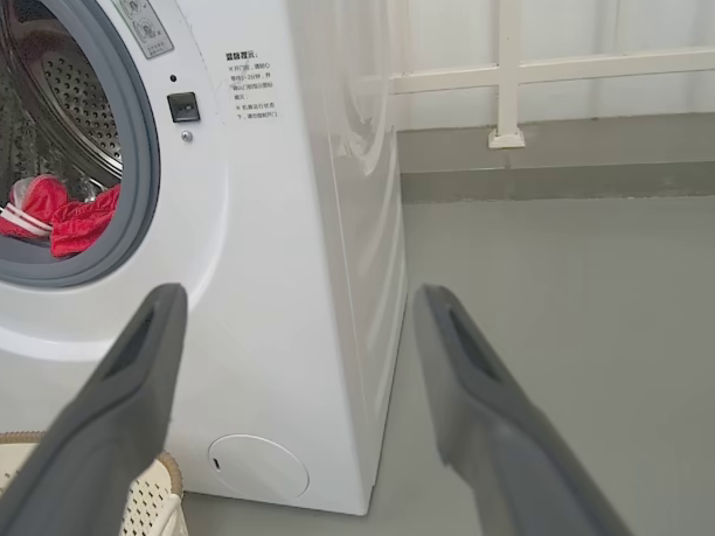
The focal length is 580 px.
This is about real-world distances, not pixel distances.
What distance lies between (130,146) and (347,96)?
7.19 inches

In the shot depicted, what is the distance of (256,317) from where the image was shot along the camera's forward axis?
0.467 meters

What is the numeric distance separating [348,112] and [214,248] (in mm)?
162

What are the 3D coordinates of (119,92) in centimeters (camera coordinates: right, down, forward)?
(-17.1, -12.6, 38.8)

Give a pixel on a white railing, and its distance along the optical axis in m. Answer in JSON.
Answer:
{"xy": [680, 57], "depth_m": 1.040}

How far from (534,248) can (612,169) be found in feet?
0.742

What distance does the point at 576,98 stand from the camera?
3.867ft

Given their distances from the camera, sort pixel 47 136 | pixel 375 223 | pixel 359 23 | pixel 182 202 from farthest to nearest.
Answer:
pixel 47 136
pixel 375 223
pixel 359 23
pixel 182 202

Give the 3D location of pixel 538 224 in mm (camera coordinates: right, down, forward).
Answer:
(315, -79, 1065)

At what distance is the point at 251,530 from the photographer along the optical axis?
0.617 metres

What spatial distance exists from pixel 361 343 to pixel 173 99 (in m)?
0.279

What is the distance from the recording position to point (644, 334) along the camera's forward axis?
0.816 meters

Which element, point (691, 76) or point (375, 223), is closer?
point (375, 223)

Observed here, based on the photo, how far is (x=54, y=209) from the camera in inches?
21.53

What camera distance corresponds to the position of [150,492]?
21.36 inches

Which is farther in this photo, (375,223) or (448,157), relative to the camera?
(448,157)

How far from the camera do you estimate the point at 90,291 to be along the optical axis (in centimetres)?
51.6

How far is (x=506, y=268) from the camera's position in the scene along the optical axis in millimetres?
964
